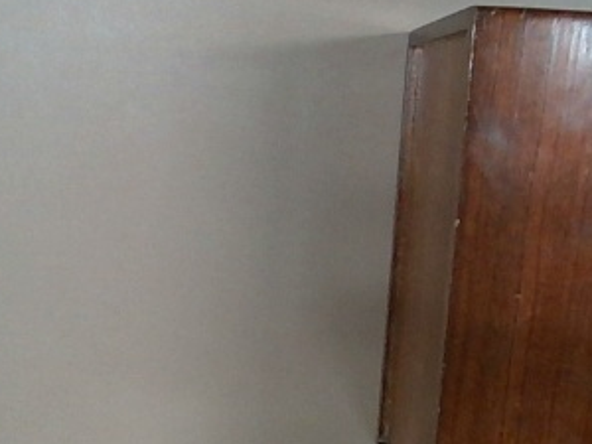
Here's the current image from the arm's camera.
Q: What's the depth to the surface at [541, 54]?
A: 395 mm
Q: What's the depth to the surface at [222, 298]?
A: 635 mm
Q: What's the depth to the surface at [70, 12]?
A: 593 mm
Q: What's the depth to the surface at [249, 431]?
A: 655 mm
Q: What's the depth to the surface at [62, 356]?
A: 641 mm
